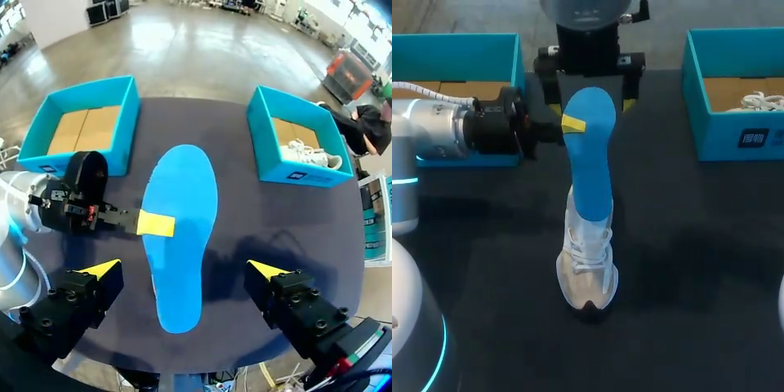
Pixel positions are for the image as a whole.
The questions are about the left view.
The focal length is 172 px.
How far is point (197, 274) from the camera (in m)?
0.192
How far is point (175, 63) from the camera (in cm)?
176.0
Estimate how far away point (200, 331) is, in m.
0.386
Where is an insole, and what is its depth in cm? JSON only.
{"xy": [177, 237], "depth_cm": 18.9}
